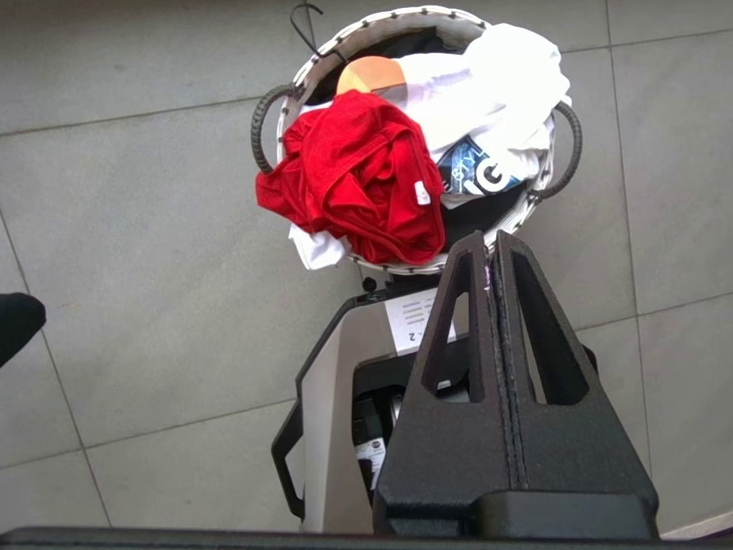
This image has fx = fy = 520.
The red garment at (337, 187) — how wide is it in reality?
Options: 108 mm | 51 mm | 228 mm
228 mm
